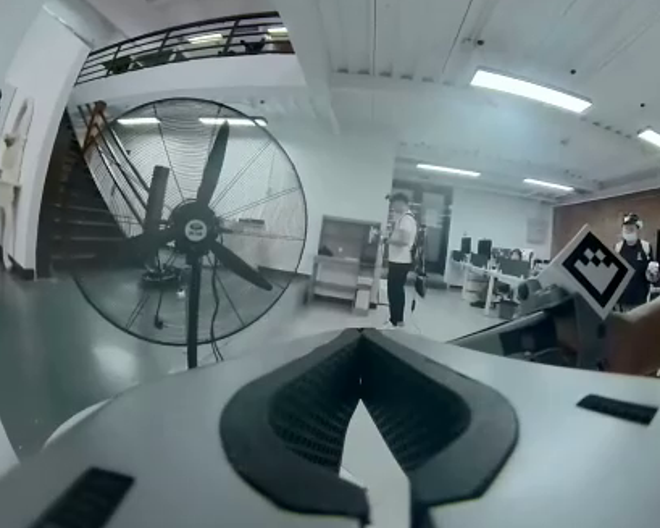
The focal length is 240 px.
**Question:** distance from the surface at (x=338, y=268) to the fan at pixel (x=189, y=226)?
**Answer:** Close to 2.77 m.

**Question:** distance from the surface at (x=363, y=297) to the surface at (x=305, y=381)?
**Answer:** Close to 3.33 m.

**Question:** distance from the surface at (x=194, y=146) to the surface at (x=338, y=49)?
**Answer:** Close to 2.16 m.

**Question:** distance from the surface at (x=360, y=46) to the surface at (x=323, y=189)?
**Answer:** Close to 1.97 m.

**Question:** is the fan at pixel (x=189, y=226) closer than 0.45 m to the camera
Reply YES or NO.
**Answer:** NO

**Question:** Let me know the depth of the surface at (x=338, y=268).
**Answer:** The depth is 3.41 m.

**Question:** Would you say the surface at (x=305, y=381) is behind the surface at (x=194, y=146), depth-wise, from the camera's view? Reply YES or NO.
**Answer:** NO

